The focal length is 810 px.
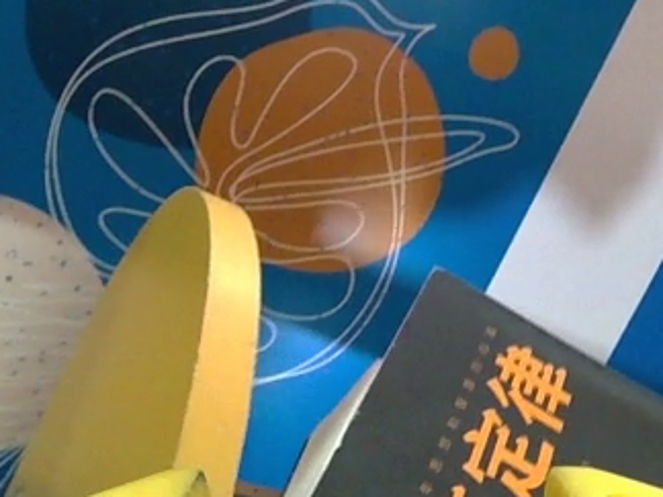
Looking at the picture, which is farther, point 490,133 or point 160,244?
point 490,133

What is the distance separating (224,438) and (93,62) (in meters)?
0.355

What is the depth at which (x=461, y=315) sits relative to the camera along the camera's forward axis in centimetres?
26.9

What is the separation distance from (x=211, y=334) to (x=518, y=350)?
0.138 m

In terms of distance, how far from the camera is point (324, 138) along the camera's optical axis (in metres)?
0.501

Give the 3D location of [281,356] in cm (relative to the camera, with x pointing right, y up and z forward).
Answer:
(-3.3, -7.1, 54.1)

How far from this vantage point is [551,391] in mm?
260

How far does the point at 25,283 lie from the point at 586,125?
37.6cm

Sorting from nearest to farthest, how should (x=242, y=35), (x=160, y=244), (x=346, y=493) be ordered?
(x=346, y=493), (x=160, y=244), (x=242, y=35)

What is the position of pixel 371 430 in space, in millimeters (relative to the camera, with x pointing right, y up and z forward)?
(12, -52, 233)

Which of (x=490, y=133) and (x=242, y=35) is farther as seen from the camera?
(x=490, y=133)

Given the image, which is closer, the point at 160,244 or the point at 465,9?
the point at 160,244

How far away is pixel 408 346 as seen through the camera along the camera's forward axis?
0.837 feet

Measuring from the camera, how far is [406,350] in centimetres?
25.4

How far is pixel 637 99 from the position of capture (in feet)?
1.798

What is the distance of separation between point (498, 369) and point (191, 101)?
28.4cm

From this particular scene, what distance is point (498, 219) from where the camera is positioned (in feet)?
1.802

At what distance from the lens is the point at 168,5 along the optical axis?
455 millimetres

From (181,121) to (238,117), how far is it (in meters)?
0.034

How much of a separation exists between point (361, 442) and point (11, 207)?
1.039ft

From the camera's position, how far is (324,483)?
219 mm

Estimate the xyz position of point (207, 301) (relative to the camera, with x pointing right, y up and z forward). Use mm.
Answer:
(-25, -11, 166)

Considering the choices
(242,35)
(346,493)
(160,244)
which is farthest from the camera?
(242,35)
